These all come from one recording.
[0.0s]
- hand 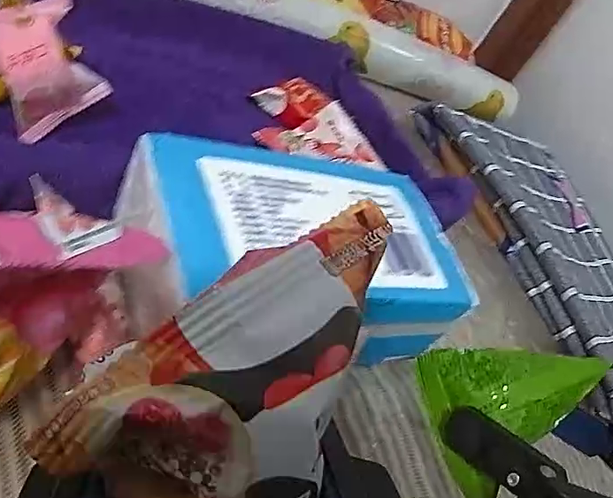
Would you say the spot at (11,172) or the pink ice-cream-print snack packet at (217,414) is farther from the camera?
the spot at (11,172)

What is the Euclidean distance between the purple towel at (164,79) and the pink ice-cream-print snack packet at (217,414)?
around 31.5 cm

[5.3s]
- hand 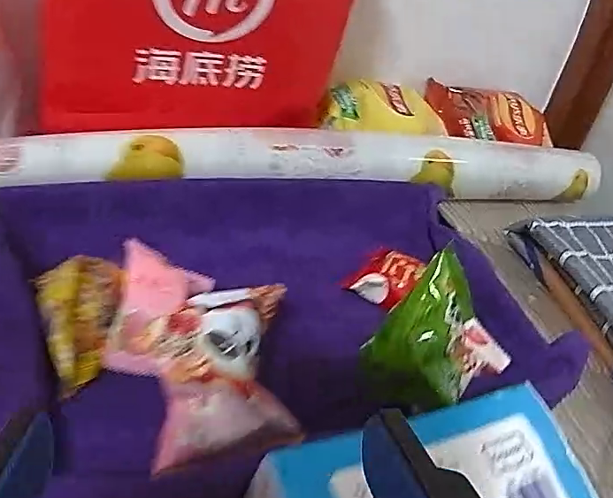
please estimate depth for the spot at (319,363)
around 30.9 cm

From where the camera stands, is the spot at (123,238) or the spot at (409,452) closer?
the spot at (409,452)

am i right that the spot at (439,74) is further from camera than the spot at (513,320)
yes

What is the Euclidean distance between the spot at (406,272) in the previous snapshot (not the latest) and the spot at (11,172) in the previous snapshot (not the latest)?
around 17.4 cm

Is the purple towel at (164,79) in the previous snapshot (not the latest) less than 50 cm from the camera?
yes

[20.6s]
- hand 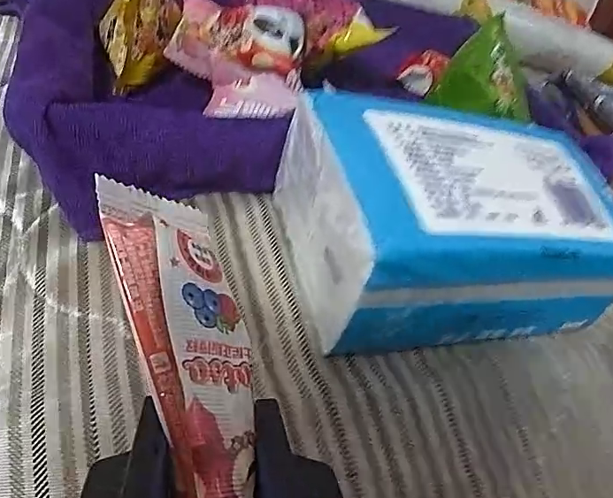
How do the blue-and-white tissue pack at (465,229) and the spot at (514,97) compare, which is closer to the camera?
the blue-and-white tissue pack at (465,229)

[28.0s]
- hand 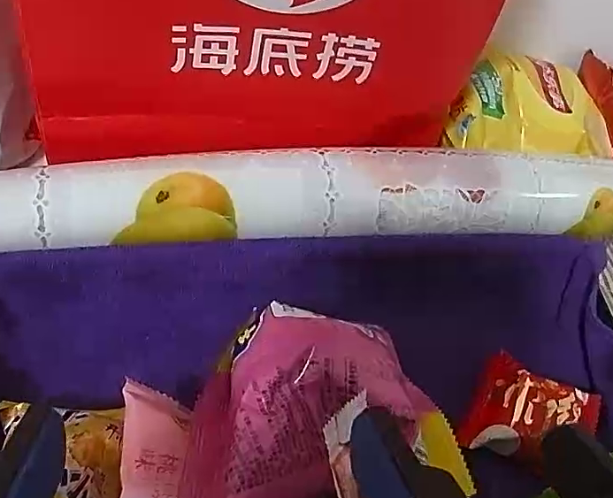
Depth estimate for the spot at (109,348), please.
around 22.1 cm

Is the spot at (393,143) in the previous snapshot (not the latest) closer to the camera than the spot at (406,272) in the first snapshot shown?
yes

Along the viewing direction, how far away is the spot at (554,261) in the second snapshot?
around 44.7 cm

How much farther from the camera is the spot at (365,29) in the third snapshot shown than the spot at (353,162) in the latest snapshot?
5.0 cm

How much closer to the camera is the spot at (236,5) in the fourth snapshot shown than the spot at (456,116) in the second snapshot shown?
38.0 cm

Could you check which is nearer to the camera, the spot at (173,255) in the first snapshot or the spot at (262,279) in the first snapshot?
the spot at (262,279) in the first snapshot

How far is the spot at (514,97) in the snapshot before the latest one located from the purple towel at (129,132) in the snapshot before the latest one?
around 22.0 cm

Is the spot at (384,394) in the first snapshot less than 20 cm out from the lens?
no

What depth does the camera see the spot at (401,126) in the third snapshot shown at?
around 20.7 cm

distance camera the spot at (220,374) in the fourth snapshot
around 19.2 cm

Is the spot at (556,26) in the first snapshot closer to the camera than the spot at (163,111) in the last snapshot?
no

